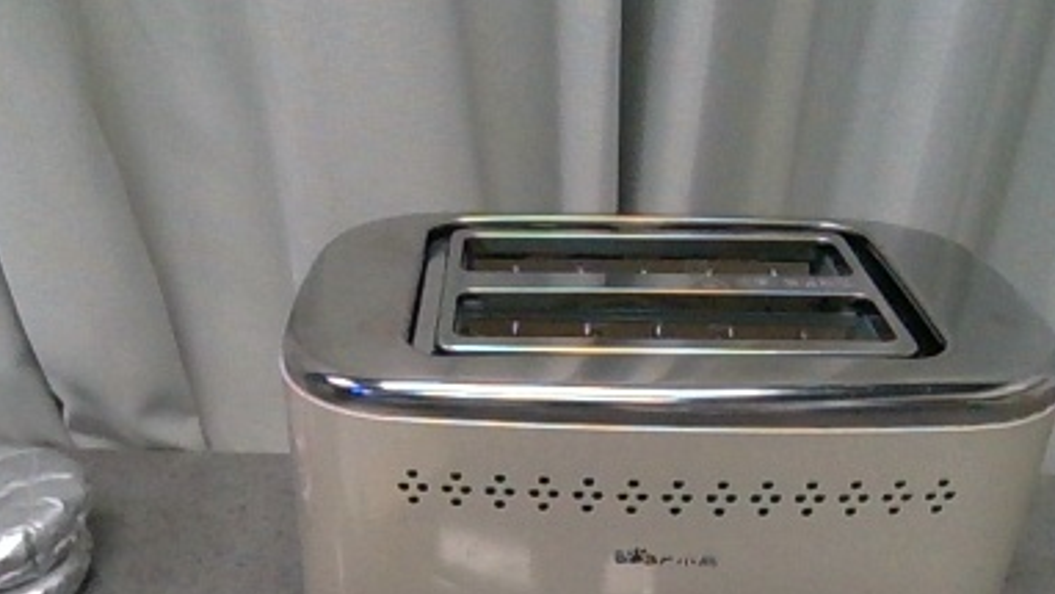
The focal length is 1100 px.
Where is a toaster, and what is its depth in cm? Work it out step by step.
Location: (661, 493)
Edges: (298, 495), (1022, 514)
Apparent span = √((1022 − 298)² + (514 − 495)²) = 724 px
True span ≈ 23.2 cm
Distance from the camera = focal length × true span / apparent span = 1100 × 23.2 / 724 = 35.2 cm
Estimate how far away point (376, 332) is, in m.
0.353
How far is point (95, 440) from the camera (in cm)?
63.4
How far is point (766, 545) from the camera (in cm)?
34.7
